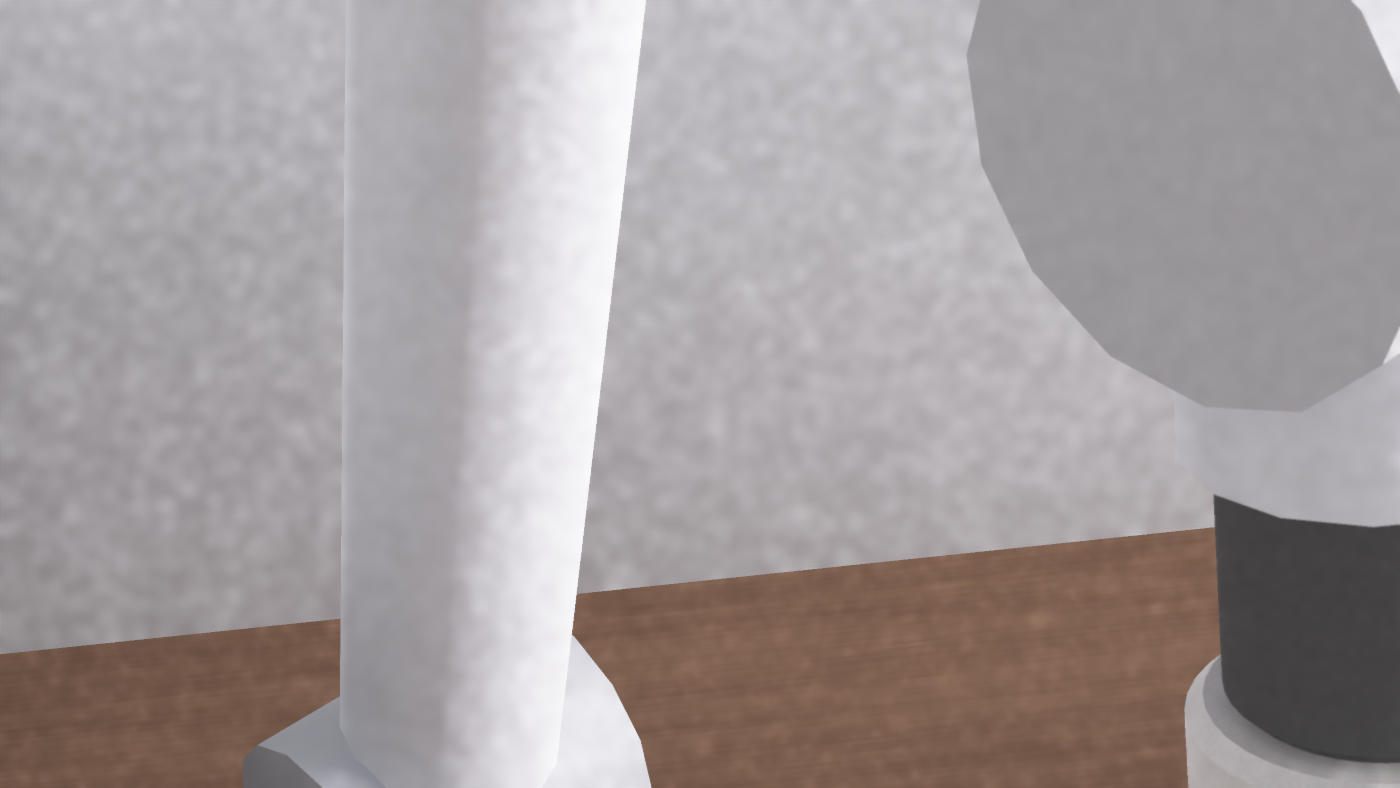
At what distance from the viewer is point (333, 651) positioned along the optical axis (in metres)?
1.09

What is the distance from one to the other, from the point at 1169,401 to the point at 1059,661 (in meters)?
0.13

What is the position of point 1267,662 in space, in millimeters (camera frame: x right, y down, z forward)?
(98, 46, 419)

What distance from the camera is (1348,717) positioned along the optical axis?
412 mm

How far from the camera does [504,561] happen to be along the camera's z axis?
0.64 meters

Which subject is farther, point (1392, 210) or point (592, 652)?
point (592, 652)

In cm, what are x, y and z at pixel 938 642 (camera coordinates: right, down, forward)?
(10.7, 11.1, 108.4)

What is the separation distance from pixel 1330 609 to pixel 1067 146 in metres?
0.09

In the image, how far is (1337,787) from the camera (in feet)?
1.36

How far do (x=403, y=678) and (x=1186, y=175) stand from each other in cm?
35.9

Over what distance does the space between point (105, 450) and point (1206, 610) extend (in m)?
0.49

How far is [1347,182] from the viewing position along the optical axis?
346 millimetres

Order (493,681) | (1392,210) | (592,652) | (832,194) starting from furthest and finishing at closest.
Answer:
(592,652) > (832,194) > (493,681) > (1392,210)

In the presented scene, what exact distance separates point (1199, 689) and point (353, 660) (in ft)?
1.00

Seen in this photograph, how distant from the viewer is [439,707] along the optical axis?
0.68 metres

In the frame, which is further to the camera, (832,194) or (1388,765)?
(832,194)

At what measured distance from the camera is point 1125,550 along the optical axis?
113.1 cm

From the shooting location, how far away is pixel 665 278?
3.336 ft

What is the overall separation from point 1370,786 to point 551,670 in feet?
1.04

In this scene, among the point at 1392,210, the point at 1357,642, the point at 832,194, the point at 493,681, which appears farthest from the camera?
the point at 832,194

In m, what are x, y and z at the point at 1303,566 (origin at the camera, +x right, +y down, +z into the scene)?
(0.101, 0.029, 0.405)

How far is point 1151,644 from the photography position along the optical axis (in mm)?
1080

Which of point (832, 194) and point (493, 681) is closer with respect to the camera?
point (493, 681)
